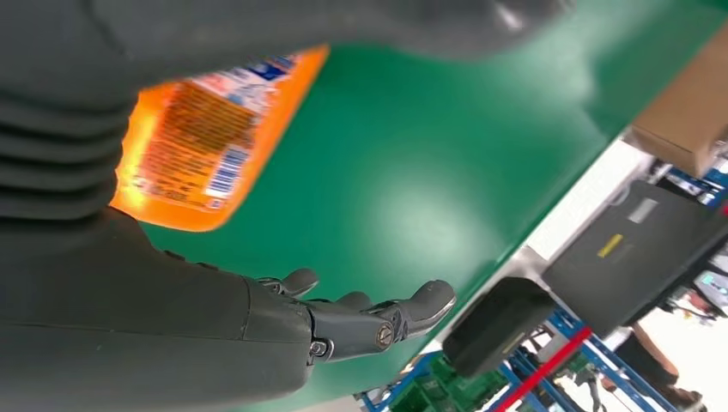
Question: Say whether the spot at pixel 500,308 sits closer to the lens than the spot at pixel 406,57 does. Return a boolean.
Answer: false

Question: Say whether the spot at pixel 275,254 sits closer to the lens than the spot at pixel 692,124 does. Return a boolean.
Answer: true

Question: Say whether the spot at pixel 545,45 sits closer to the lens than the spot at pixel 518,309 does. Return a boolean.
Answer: true

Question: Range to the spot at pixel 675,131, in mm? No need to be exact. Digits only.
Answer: 620

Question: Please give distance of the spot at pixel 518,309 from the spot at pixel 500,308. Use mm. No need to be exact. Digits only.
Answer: 39

